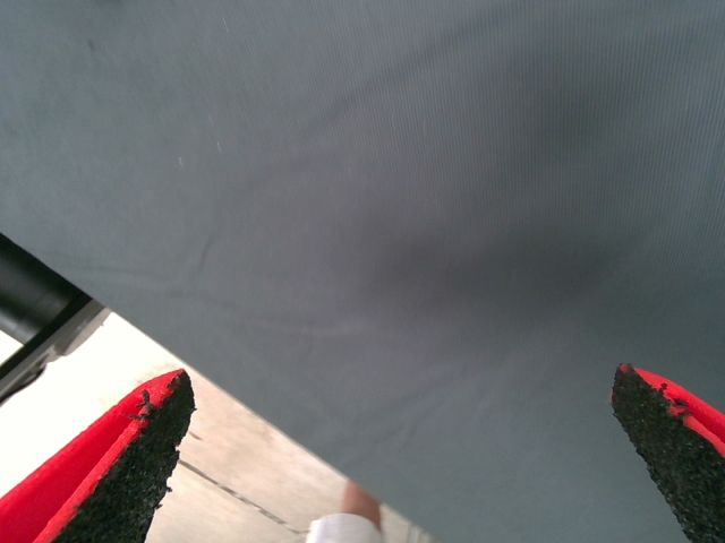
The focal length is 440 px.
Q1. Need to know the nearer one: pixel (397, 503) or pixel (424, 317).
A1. pixel (424, 317)

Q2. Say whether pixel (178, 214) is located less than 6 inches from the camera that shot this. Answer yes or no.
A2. no

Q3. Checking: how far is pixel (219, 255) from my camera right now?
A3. 9.0 inches

